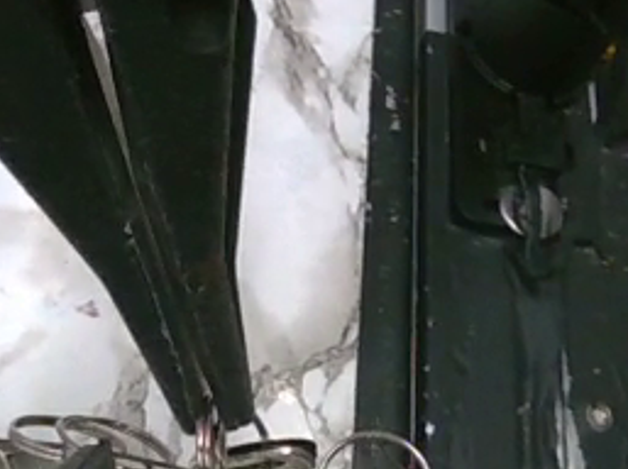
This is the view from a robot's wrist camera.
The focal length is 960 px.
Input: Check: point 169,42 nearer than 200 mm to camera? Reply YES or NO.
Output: YES
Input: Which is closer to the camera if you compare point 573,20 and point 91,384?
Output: point 91,384
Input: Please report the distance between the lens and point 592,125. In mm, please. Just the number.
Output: 475
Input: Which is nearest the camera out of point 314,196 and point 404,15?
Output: point 314,196
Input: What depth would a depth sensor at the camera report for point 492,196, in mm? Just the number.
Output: 436
